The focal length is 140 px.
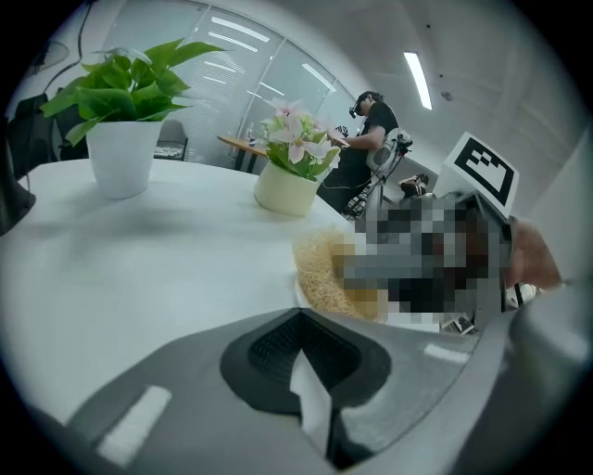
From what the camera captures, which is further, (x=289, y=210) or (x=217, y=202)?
(x=289, y=210)

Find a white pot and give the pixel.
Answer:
[121, 149]

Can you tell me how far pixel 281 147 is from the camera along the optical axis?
0.180m

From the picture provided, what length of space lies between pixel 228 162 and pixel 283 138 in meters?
2.058

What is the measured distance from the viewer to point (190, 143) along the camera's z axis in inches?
50.16

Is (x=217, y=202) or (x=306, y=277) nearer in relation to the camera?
(x=306, y=277)

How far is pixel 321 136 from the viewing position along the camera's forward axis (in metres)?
0.185

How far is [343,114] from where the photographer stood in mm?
2035

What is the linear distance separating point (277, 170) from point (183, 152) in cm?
173.3

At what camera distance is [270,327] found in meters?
0.074

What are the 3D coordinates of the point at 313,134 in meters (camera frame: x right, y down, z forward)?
(0.024, -0.156, 0.179)

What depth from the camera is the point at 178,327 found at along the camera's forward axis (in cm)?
6.8

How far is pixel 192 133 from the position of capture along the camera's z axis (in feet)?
3.985

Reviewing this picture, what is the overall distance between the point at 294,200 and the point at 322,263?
0.527 ft

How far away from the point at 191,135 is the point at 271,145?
198.7 cm

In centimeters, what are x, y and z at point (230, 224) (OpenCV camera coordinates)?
(-8.8, -1.9, 17.2)

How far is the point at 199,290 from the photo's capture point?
0.095 meters

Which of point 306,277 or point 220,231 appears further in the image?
point 220,231
